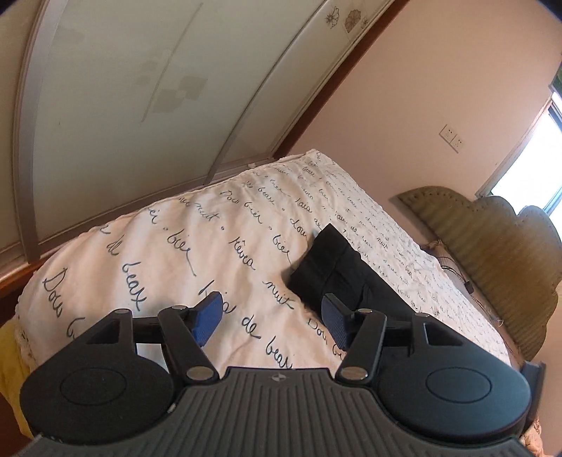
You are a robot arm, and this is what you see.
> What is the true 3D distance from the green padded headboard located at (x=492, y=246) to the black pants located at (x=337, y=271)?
Roughly 66.5 in.
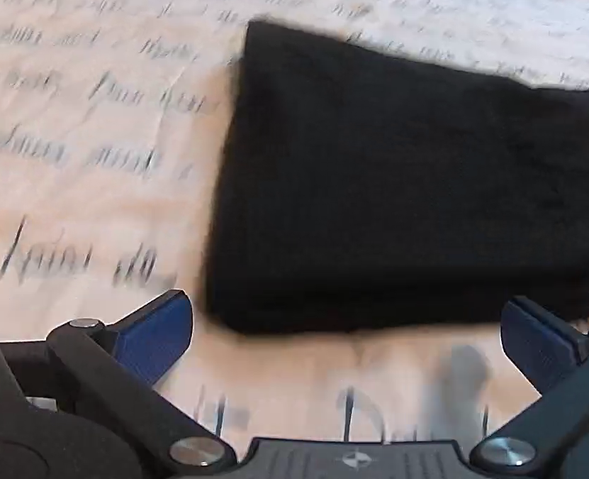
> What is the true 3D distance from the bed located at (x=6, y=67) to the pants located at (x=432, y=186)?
Roughly 11.2 in.
